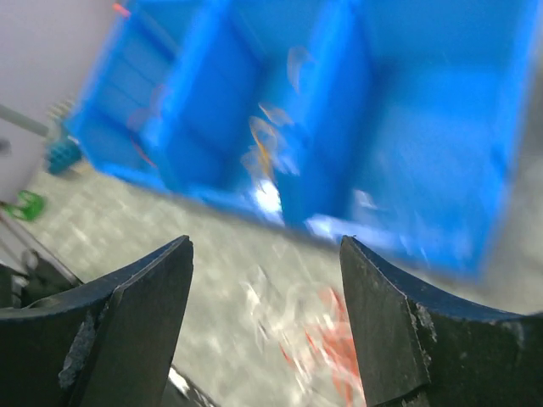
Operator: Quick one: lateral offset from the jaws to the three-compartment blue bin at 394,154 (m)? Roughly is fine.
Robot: right: 0.12
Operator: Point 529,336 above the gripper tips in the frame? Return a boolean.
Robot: false
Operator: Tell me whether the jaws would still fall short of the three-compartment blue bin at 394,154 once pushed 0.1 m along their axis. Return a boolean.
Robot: true
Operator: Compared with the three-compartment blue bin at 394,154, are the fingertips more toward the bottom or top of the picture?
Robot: bottom
